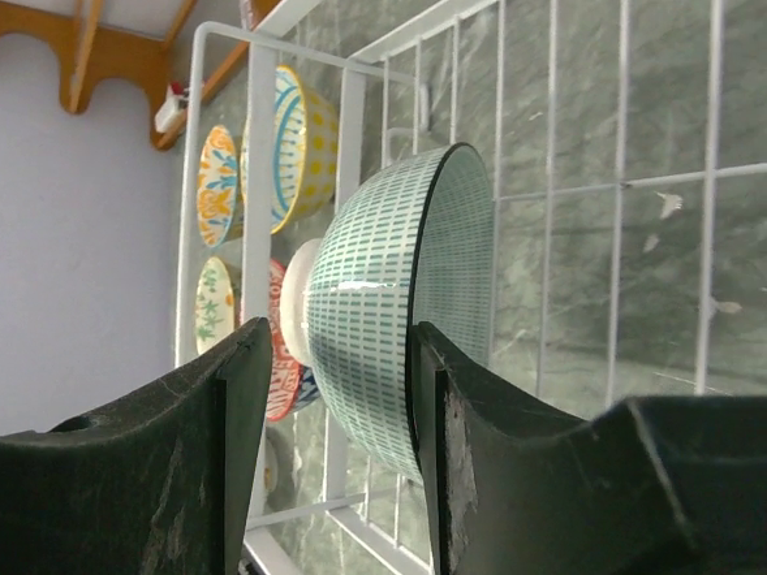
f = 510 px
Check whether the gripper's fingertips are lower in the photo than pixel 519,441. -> No.
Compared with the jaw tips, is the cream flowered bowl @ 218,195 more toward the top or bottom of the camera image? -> The cream flowered bowl @ 218,195 is closer to the top edge than the jaw tips.
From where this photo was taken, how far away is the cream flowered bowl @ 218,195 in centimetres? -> The cream flowered bowl @ 218,195 sits about 54.7 centimetres away.
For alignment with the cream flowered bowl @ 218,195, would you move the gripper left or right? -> Left, that's it.
